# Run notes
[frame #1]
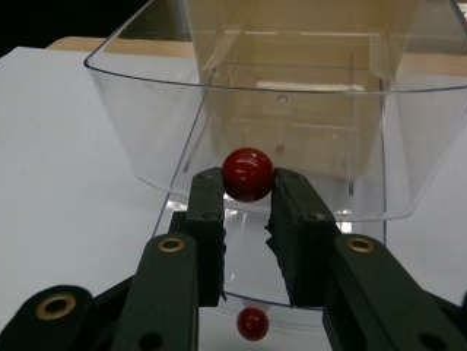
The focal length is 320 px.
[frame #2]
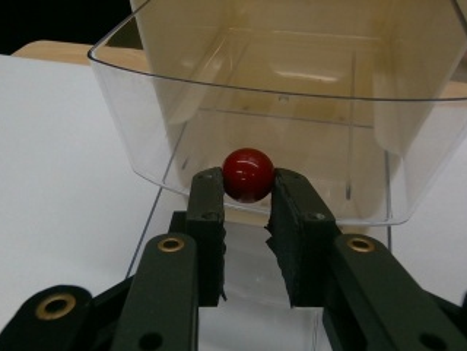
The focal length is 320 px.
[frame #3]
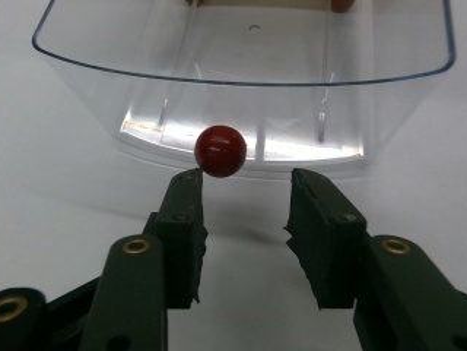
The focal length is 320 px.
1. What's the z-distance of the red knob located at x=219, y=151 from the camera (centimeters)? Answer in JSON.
{"result_cm": 10.0}
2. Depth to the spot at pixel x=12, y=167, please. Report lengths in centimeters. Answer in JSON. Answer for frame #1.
{"result_cm": 32.3}
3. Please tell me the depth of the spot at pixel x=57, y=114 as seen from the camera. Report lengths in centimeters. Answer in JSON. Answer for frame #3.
{"result_cm": 16.5}
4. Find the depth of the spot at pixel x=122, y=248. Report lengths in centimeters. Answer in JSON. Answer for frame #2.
{"result_cm": 24.2}
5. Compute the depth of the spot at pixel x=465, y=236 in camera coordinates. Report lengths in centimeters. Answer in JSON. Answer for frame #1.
{"result_cm": 22.8}
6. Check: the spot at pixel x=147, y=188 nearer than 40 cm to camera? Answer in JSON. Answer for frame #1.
{"result": true}
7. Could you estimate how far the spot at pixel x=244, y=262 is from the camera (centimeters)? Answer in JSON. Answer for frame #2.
{"result_cm": 22.9}
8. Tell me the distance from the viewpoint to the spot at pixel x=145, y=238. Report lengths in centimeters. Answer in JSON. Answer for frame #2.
{"result_cm": 24.7}
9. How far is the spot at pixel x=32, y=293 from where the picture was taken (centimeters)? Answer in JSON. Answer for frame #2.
{"result_cm": 22.0}
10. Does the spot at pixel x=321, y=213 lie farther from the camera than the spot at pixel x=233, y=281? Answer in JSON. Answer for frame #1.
{"result": false}
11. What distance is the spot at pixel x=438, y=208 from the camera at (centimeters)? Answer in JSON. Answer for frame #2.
{"result_cm": 25.3}
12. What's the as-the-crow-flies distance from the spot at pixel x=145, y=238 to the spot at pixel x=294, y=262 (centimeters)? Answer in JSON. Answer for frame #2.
{"result_cm": 18.8}
